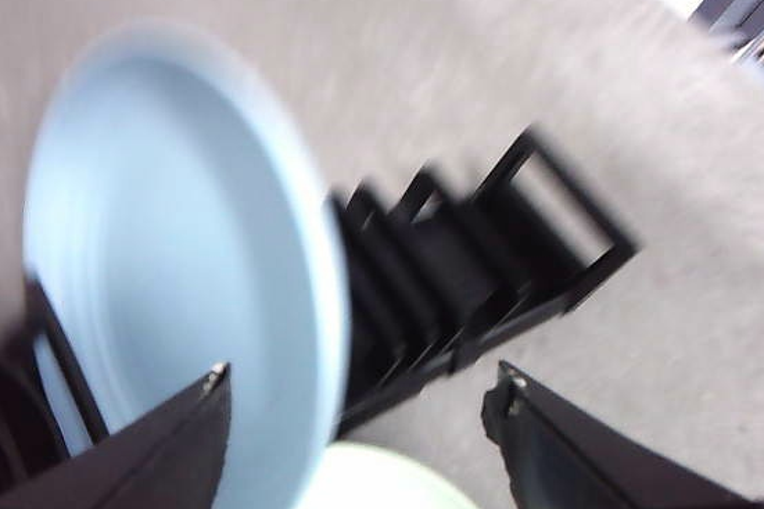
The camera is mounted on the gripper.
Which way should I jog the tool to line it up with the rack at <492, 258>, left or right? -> right
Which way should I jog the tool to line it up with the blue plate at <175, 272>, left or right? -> left
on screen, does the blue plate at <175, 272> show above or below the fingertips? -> above
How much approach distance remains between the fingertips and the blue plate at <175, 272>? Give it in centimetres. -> about 14.6 cm
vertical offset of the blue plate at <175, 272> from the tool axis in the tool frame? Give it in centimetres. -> down by 3.3 cm
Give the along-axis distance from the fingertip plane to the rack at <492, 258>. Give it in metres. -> about 0.244 m
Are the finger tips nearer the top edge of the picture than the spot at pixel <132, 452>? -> yes
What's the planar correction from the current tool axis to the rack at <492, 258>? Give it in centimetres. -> right by 7.9 cm, down by 6.3 cm
